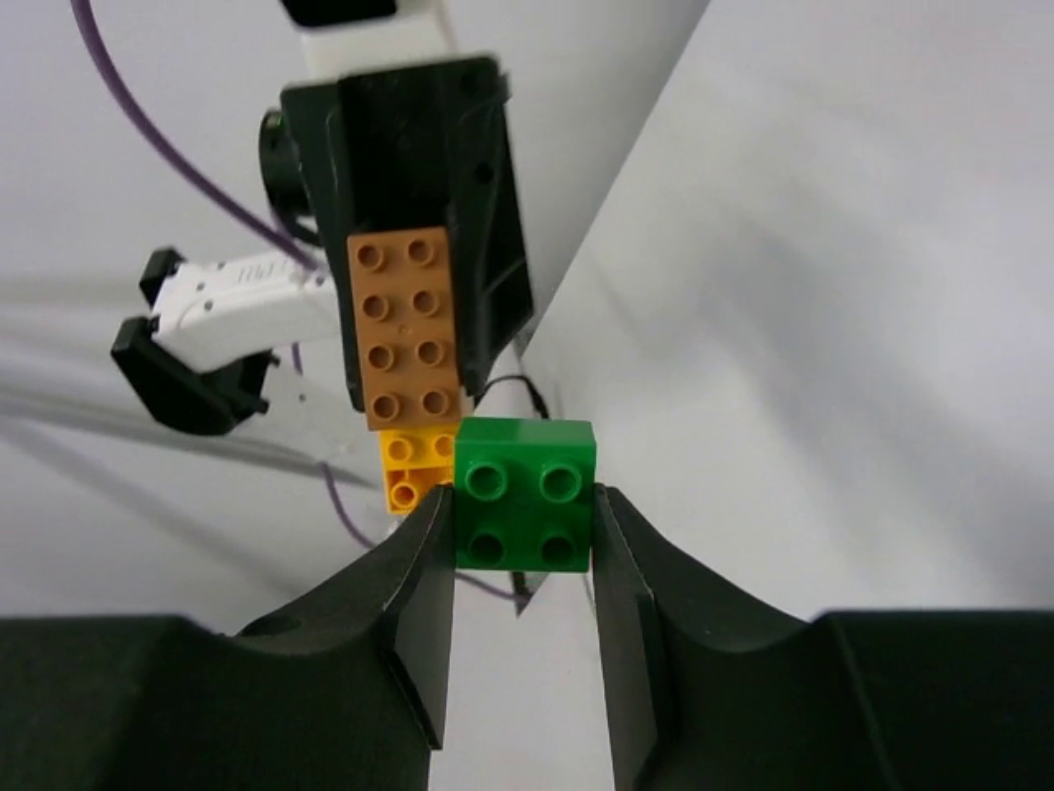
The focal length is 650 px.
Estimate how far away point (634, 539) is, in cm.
10.7
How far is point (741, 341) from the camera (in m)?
0.51
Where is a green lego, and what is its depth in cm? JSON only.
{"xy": [524, 491], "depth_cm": 14.0}
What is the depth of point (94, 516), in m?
1.11
